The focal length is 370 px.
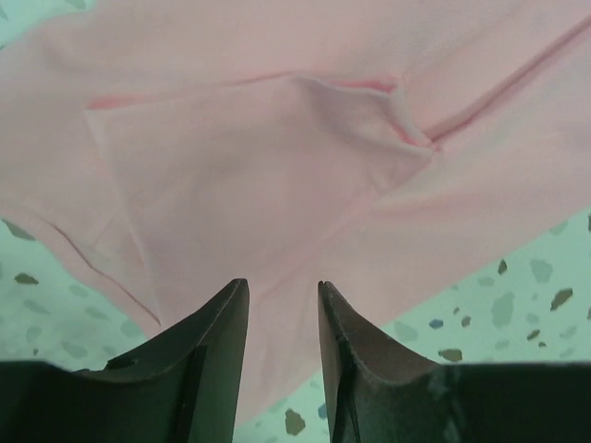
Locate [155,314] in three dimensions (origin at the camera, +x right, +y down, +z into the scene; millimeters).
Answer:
(-86, 58, 230)

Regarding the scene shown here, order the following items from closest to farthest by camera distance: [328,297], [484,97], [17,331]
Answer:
1. [328,297]
2. [484,97]
3. [17,331]

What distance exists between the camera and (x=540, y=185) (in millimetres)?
215

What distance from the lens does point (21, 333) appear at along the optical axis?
0.754 ft

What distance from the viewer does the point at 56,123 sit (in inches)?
7.41

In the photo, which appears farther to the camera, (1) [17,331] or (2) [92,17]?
(1) [17,331]

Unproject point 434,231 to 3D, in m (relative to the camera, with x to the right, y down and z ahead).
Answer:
(0.083, 0.006, 0.222)

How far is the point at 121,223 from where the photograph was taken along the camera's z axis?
0.208m

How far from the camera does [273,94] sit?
189mm

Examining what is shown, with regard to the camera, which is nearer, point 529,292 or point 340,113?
point 340,113

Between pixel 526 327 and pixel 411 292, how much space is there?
92mm

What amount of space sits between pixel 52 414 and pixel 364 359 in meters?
0.053

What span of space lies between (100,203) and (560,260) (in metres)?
0.282

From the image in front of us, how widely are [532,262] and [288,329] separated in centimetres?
16.3

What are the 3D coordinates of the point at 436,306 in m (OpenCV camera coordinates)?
(0.092, 0.056, 0.241)

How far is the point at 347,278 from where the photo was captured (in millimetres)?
229

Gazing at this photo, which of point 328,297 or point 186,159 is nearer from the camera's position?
point 328,297

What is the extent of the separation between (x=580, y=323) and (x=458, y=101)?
186 mm

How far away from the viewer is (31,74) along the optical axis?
0.591 feet

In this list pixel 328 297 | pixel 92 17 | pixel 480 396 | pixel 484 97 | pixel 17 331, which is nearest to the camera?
pixel 480 396

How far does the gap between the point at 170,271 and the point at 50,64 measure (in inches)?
4.77

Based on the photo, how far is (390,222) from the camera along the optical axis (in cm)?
21.8

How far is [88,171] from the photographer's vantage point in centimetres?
19.7
